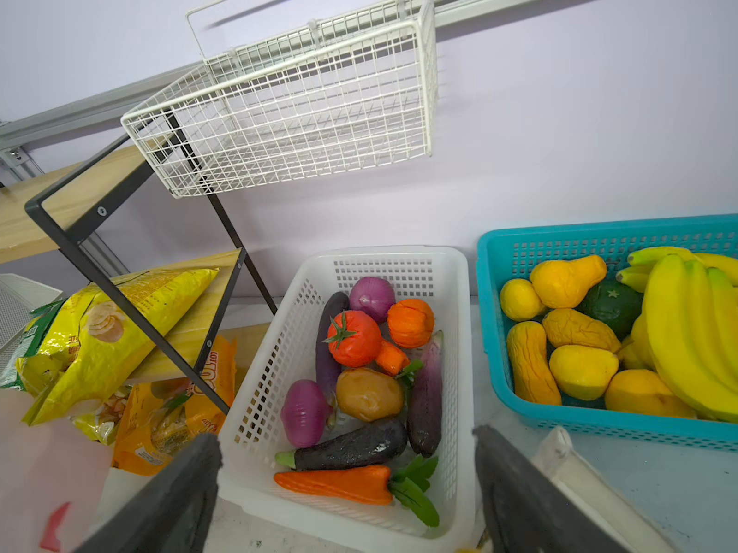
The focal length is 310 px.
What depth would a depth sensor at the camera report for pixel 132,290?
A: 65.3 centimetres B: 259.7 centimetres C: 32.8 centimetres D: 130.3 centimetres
C: 32.8 centimetres
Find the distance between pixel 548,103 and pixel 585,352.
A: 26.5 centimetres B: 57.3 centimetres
A: 26.5 centimetres
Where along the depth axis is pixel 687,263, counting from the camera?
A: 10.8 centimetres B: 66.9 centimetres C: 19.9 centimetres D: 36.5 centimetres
D: 36.5 centimetres
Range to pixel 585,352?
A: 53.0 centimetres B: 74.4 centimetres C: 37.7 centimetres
C: 37.7 centimetres
